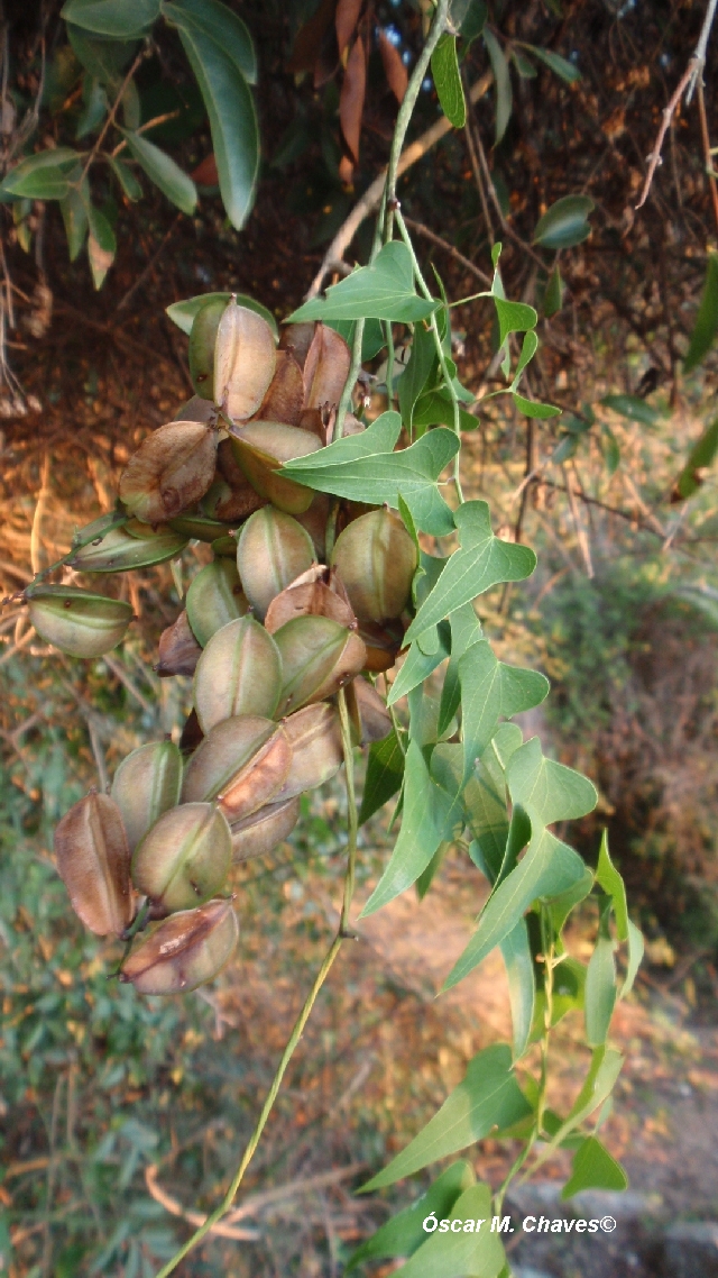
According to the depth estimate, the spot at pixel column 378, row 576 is 9.2 inches from the camera.
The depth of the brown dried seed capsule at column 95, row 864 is 8.9 inches.
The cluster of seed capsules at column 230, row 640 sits 8.8 inches from the camera.
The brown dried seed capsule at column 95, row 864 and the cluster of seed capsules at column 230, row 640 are 2.4 inches apart.
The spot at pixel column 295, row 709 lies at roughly 9.3 inches from the camera.
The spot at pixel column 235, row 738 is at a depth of 8.5 inches.
